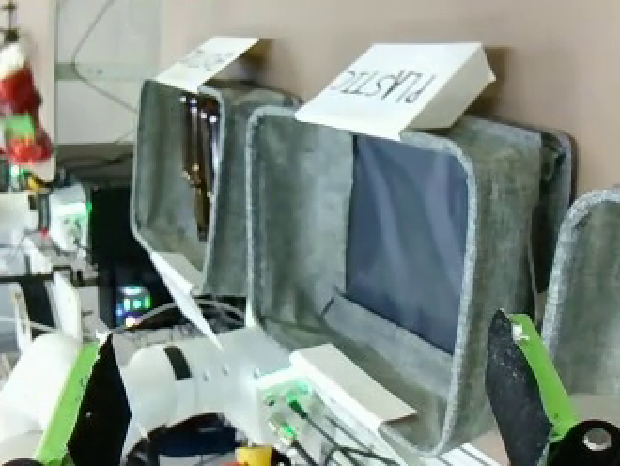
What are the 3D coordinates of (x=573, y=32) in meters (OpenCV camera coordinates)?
(0.180, -0.133, 0.428)

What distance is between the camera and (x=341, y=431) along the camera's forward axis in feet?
3.00

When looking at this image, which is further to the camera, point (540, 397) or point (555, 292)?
point (555, 292)

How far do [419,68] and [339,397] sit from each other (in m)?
0.27

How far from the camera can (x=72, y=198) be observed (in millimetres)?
1859

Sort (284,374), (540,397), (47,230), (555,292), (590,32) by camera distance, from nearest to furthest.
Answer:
(540,397), (555,292), (590,32), (284,374), (47,230)

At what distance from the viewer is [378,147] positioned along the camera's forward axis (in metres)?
0.60

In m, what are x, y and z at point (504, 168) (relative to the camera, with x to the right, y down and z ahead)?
(0.118, -0.038, 0.404)

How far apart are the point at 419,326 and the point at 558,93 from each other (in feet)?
0.78

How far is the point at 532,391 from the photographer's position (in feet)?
0.40

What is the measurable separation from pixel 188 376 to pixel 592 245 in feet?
2.34

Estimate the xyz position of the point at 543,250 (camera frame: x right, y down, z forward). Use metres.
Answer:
(0.158, 0.013, 0.445)

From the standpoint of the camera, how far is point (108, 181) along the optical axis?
76.59 inches

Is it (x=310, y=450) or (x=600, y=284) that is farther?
(x=310, y=450)

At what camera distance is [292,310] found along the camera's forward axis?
2.226ft

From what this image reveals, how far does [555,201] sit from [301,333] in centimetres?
29.4

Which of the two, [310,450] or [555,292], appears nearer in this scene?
[555,292]

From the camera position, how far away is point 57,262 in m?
2.00

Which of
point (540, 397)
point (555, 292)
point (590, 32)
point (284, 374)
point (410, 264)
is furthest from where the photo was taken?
point (284, 374)

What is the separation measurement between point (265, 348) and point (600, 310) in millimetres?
649

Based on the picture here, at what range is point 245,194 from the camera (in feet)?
2.28

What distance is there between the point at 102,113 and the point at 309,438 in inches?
78.47

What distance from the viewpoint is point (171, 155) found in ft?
3.07
